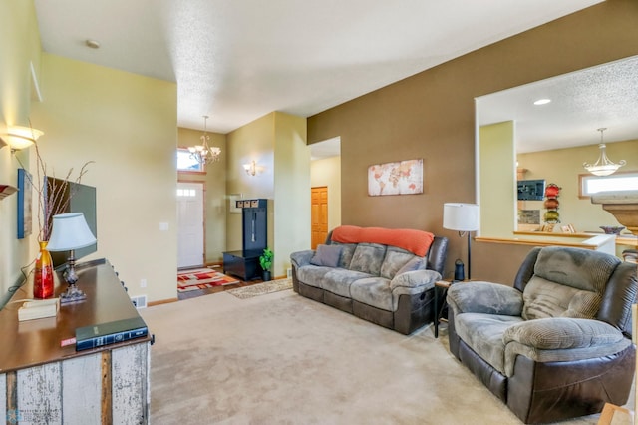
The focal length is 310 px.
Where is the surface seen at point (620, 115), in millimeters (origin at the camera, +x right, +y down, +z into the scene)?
(4395, -1416, 4465)

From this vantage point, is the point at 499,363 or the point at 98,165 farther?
the point at 98,165

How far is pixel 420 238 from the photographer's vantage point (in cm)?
382

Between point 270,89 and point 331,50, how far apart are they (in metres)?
1.43

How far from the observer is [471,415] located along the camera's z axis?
6.37ft

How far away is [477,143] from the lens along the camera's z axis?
356 cm

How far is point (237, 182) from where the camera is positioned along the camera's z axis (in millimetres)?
6973

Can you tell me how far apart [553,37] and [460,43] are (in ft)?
2.76

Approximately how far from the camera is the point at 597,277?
2170 mm

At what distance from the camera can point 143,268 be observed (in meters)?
4.21

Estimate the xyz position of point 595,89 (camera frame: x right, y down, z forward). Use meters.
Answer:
(3.03, -1.35, 3.36)

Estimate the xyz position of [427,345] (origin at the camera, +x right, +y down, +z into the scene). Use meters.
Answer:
(1.04, 1.28, 2.94)

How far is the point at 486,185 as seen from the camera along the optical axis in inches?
184

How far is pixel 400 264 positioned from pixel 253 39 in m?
3.09

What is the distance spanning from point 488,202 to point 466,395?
3324 mm

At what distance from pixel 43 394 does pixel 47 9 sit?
3.31m

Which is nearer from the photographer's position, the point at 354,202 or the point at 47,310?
the point at 47,310

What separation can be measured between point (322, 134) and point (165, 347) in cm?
427

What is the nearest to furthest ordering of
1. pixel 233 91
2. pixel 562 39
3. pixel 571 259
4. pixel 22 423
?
pixel 22 423 < pixel 571 259 < pixel 562 39 < pixel 233 91

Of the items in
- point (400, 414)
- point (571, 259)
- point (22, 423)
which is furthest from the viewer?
point (571, 259)

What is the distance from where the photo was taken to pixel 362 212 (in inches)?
197

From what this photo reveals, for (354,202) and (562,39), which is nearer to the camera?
(562,39)

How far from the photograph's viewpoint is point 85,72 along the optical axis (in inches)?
150
